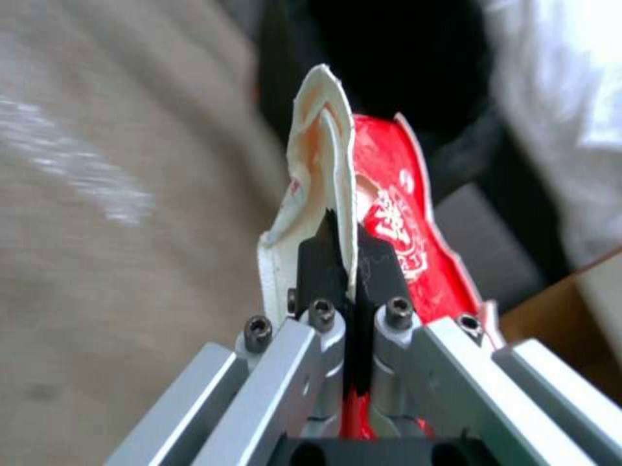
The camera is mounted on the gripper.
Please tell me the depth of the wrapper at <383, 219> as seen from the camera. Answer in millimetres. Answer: The camera is 157 millimetres from the wrapper at <383, 219>.
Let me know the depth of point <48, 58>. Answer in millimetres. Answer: Roughly 384 millimetres from the viewpoint.
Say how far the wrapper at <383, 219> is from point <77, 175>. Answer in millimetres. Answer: I'd say 349 millimetres.
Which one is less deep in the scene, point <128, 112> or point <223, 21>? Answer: Point <128, 112> is closer to the camera.
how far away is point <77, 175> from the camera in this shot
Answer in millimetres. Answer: Depth: 343 millimetres.
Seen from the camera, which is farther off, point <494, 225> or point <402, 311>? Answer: point <494, 225>
